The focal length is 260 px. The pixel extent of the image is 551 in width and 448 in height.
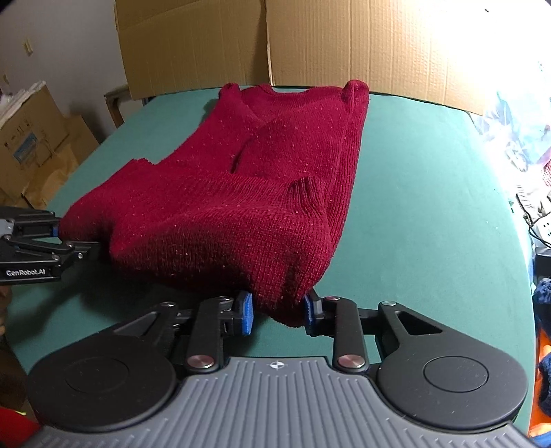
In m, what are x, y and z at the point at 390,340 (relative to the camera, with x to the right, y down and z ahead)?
(0.036, 0.036, 0.072)

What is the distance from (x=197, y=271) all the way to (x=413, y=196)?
0.894 feet

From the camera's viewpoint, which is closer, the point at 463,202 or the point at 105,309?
the point at 105,309

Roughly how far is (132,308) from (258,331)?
123mm

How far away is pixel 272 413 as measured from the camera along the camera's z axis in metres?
0.04

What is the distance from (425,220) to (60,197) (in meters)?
0.56

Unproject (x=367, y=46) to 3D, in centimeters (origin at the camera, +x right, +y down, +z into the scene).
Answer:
(15.9, -33.5, 35.9)

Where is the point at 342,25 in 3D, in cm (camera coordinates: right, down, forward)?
(11.3, -37.1, 34.6)

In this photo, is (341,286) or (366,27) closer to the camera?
(341,286)

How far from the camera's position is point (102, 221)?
0.18m

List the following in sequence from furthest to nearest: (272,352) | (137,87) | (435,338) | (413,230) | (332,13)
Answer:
(137,87) > (332,13) > (413,230) > (272,352) > (435,338)

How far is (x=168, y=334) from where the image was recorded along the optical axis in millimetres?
73

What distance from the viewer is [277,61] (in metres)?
0.42

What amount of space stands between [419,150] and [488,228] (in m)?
0.17

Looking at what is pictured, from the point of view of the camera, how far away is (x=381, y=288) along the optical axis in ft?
0.73

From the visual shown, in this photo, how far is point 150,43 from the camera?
1.429 feet

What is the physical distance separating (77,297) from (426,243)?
0.39m

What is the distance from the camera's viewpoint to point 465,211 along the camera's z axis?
266 mm

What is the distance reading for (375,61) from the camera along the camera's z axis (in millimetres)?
374

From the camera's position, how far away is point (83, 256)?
0.17m

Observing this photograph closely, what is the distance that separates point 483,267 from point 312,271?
0.23 metres

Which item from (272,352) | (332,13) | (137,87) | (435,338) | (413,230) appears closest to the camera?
(435,338)
